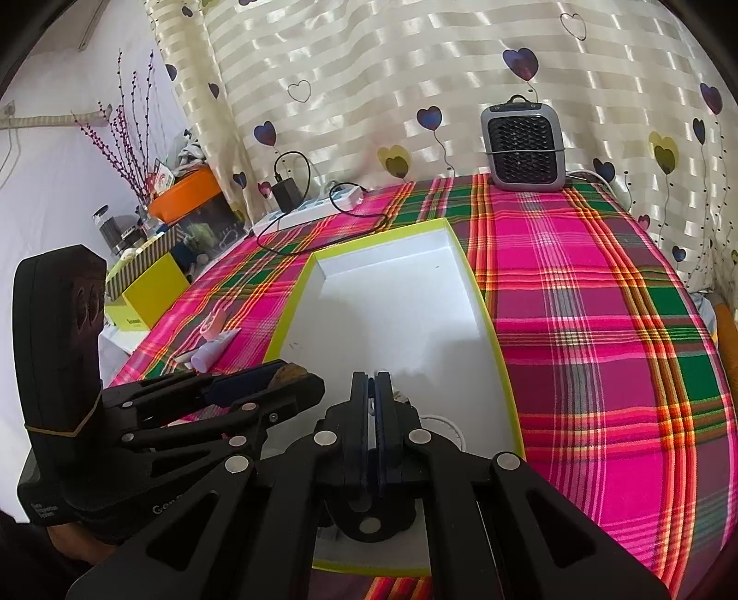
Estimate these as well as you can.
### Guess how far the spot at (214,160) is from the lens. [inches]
20in

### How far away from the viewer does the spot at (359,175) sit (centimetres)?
54cm

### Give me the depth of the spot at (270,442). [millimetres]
173mm

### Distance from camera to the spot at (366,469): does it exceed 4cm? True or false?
True

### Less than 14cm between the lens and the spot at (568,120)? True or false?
False

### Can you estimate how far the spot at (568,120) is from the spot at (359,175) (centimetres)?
43cm

